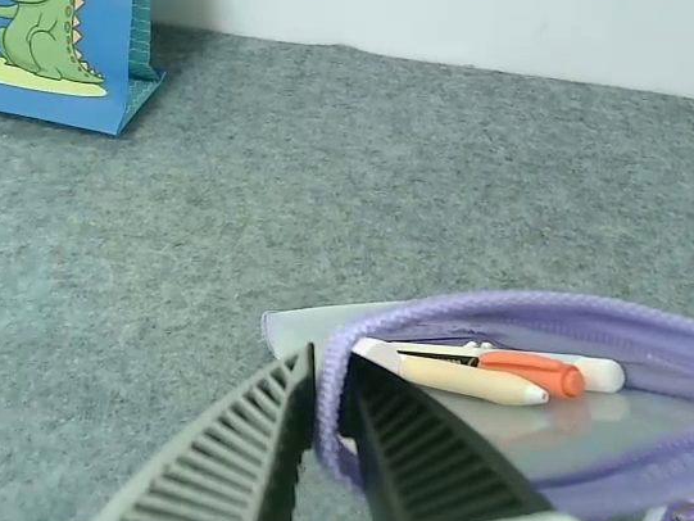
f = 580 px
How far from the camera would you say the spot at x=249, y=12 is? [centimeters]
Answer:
48.9 centimeters.
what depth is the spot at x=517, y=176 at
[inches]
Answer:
16.1 inches.
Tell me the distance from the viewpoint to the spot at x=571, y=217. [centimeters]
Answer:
38.5 centimeters.
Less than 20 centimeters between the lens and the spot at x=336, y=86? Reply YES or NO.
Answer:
NO.
